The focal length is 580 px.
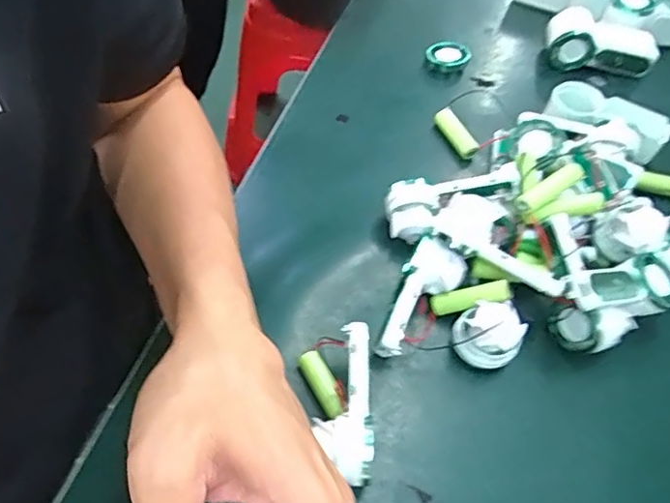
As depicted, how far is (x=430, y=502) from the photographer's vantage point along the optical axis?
0.351 m

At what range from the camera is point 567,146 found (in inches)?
19.25

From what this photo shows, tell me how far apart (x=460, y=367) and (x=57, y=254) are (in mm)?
273

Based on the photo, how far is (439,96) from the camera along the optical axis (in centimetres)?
59.8

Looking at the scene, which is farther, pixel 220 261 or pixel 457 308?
pixel 457 308

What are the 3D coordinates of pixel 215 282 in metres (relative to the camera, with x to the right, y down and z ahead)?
(-0.056, 0.015, 0.264)

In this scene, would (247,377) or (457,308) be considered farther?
(457,308)

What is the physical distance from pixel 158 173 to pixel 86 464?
0.183 metres

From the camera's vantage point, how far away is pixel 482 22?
68.1 cm

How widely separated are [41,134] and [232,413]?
6.43 inches

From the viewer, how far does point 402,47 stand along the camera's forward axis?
25.40 inches

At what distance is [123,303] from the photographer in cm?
38.0

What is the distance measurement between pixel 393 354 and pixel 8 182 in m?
0.255

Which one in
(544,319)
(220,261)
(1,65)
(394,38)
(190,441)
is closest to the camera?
(190,441)

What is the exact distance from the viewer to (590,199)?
0.458m

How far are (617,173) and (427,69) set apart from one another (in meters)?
0.221

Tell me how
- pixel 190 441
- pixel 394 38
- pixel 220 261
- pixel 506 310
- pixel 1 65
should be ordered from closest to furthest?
1. pixel 190 441
2. pixel 1 65
3. pixel 220 261
4. pixel 506 310
5. pixel 394 38

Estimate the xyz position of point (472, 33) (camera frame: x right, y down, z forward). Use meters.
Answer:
(0.146, -0.235, 0.666)

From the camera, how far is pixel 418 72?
2.043ft

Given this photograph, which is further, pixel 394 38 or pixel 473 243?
pixel 394 38

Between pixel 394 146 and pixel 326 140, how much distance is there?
2.76 inches

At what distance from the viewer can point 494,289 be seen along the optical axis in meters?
0.410

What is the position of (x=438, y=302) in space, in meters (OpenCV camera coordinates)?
(0.072, 0.037, 0.425)
